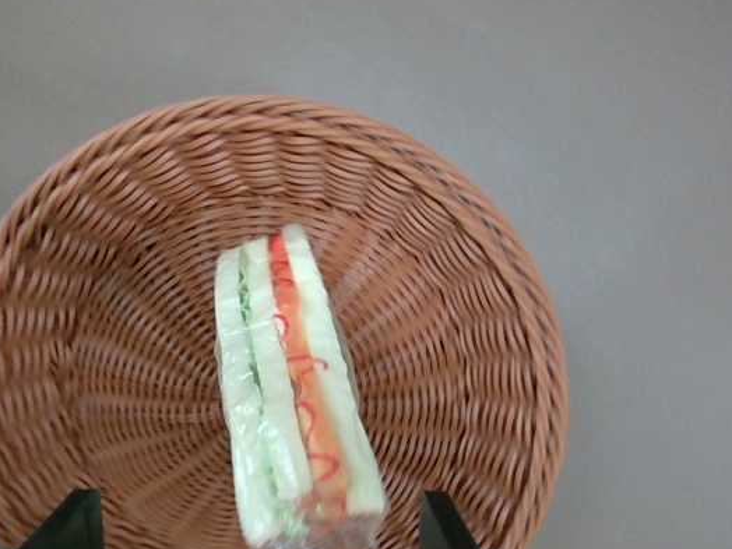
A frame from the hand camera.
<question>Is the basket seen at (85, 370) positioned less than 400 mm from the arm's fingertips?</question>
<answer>Yes.</answer>
